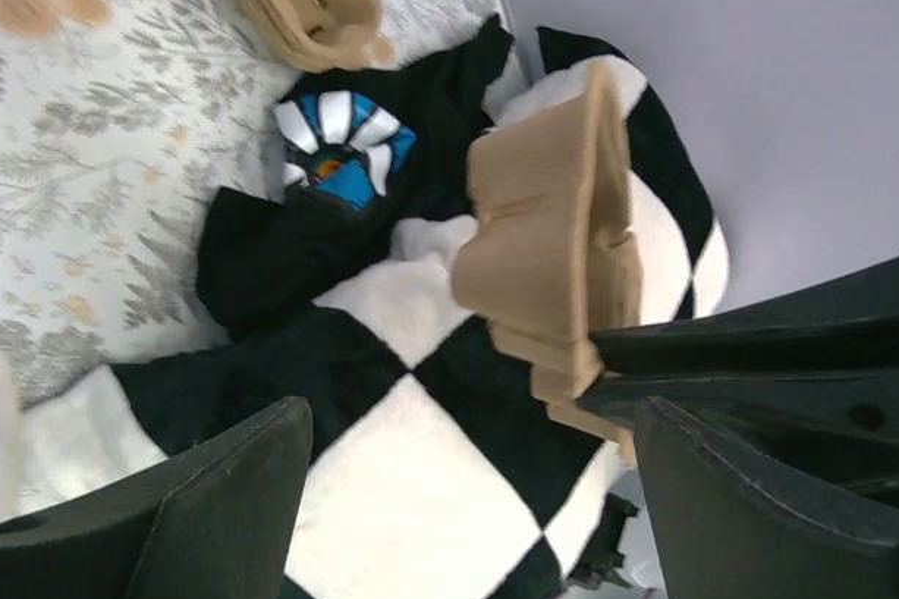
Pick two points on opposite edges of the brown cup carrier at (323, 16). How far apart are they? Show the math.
Physical size ≈ 11.0 cm
Edge pixels: (248, 16), (380, 16)
Apparent size = 380 - 248 = 132 px
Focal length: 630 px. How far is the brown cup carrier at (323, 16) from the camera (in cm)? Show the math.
Depth = focal length * physical size / apparent size = 630 * 11.0 / 132 = 52.5 cm
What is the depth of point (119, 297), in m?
0.448
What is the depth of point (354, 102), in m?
0.517
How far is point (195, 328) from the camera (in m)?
0.482
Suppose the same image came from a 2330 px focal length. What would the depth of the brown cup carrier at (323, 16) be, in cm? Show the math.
Depth = focal length * physical size / apparent size = 2330 * 11.0 / 132 = 194.2 cm
